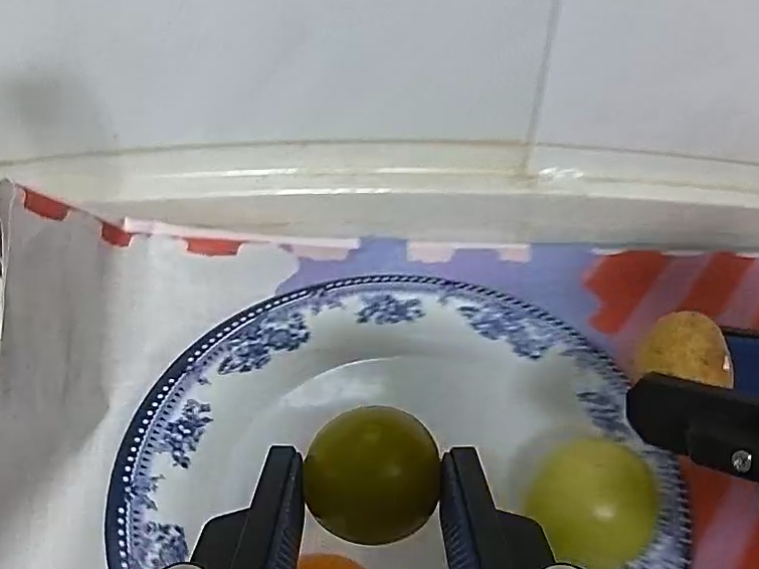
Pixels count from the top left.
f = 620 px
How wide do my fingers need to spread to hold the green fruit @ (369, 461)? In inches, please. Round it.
1

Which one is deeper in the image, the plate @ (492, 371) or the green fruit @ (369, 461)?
plate

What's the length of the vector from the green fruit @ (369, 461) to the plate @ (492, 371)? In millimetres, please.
159

